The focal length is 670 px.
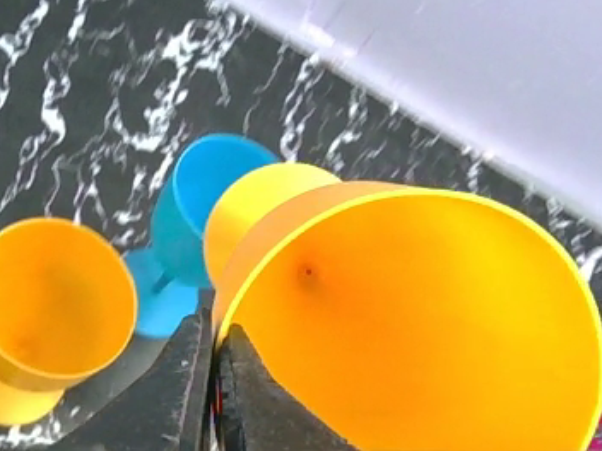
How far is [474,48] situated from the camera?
0.727 meters

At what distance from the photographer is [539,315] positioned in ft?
0.533

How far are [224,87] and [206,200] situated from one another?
0.752 feet

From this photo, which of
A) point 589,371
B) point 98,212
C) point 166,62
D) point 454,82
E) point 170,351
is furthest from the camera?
point 454,82

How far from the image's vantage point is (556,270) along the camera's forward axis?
0.152 m

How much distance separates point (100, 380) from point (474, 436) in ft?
1.191

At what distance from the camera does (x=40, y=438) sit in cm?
43.7

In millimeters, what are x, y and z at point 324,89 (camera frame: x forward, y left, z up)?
(719, -23, 143)

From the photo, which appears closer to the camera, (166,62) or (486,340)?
(486,340)

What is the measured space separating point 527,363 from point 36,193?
17.18 inches

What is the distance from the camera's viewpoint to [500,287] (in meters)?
0.170

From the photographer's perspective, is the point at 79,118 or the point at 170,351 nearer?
the point at 170,351

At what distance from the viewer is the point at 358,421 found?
18.9cm

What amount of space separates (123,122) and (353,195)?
481mm

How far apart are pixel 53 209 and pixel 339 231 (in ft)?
1.209

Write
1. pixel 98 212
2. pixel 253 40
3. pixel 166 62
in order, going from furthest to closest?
pixel 253 40 > pixel 166 62 > pixel 98 212

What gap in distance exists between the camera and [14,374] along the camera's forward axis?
1.017 feet

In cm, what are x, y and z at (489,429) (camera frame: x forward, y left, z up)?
(17.0, -4.6, -5.1)

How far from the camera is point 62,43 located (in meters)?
0.582

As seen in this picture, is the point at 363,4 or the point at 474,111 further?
the point at 474,111

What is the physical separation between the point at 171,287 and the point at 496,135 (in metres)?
0.454

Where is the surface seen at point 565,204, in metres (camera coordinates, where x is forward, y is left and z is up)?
(0.835, -0.311, 0.025)

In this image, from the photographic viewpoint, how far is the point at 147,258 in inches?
20.72
